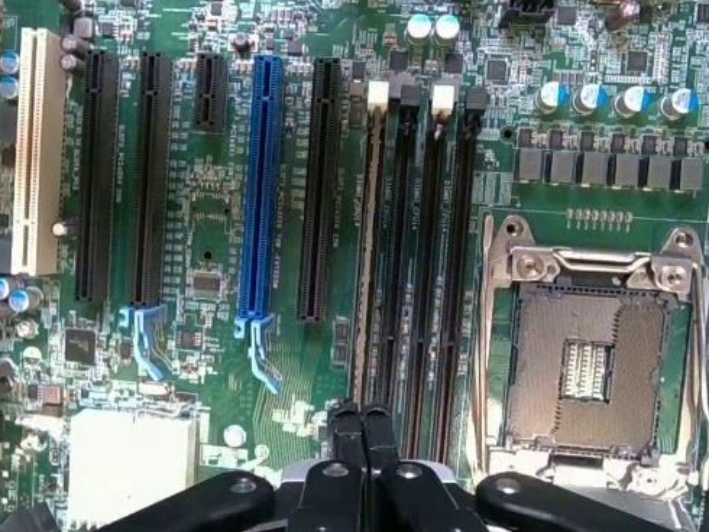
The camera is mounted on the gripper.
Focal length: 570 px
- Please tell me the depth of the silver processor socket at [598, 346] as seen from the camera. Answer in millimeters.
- Maybe 200 mm.
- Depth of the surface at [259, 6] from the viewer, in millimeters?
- It's 199 mm away.
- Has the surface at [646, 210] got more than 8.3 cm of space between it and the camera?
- Yes
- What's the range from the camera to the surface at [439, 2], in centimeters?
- The surface at [439, 2] sits about 19.8 cm away.
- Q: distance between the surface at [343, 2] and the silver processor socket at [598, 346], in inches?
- I get 5.8 in.
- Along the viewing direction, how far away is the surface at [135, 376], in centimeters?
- I'd estimate 20.7 cm.
